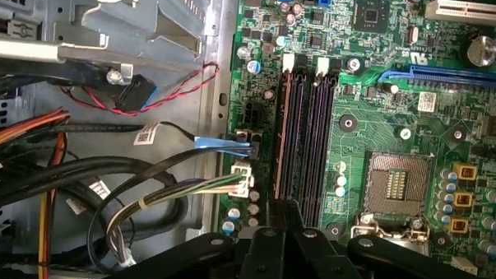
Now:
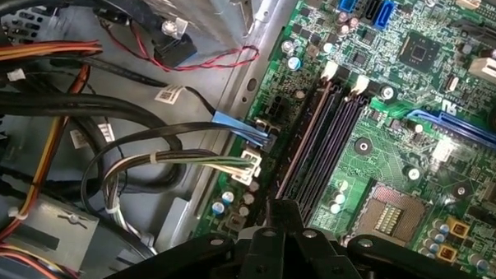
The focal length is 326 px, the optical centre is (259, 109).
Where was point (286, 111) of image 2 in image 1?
[261, 114]
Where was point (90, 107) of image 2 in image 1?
[71, 174]
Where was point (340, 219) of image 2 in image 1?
[350, 199]
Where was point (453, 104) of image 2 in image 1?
[422, 54]
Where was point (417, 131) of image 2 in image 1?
[394, 91]
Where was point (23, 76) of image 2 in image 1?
[0, 165]
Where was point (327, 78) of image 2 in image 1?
[289, 71]
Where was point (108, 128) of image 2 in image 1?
[102, 185]
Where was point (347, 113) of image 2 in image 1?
[321, 97]
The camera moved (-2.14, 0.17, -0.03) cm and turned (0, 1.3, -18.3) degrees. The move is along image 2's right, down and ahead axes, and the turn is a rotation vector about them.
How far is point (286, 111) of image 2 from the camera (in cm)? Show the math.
Same point in image 1: (261, 114)
Lens distortion: small
Corrected for the turn = (261, 114) rotated by (0, -1.3, 18.3) degrees = (252, 113)
Disparity in x = 252 − 286 = -34 px
Pixels from centre = 252 − 259 = -7 px
Depth = (focal length × move right − pixels from centre × move ahead) ÷ disparity = (326 × (-2.14) − (-7) × (-0.03)) ÷ (-34) = (-697.64 − 0.21) ÷ (-34) = -697.85 ÷ (-34) = 20.5 cm
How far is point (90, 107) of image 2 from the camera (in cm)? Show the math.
Same point in image 1: (71, 174)
Lens distortion: small
Corrected for the turn = (71, 174) rotated by (0, -1.3, 18.3) degrees = (50, 111)
Disparity in x = 50 − 90 = -40 px
Pixels from centre = 50 − 259 = -209 px
Depth = (focal length × move right − pixels from centre × move ahead) ÷ disparity = (326 × (-2.14) − (-209) × (-0.03)) ÷ (-40) = (-697.64 − 6.27) ÷ (-40) = -703.91 ÷ (-40) = 17.6 cm
